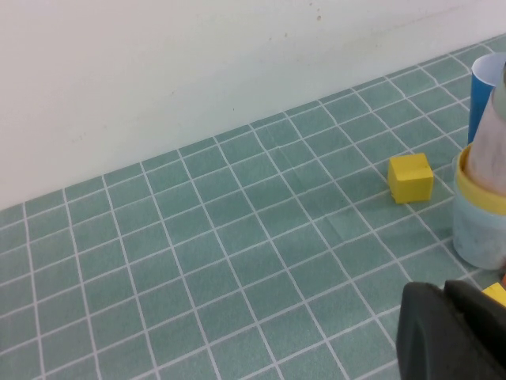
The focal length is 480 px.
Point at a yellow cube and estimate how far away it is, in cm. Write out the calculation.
Pixel: (409, 172)
Edges: (408, 155), (413, 201)
Size in pixels = √((413 − 408)² + (201 − 155)²) = 46 px
Physical size ≈ 4.8 cm
Distance = focal length × physical size ÷ size in pixels = 480 × 4.8 ÷ 46 = 50.1 cm
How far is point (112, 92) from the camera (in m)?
0.541
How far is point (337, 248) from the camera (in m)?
0.482
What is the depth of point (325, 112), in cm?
63.5
